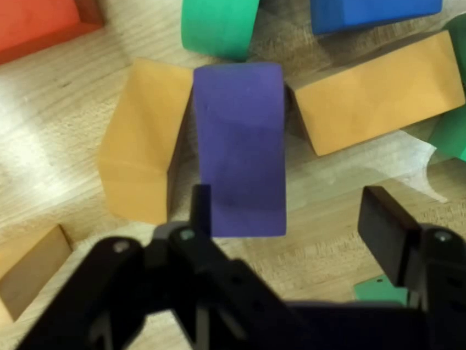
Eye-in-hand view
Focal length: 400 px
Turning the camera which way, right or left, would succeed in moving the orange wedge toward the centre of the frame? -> left
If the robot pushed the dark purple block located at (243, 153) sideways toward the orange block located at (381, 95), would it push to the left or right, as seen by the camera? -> right
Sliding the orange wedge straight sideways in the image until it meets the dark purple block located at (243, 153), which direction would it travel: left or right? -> right
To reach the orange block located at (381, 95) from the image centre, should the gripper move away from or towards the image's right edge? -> towards
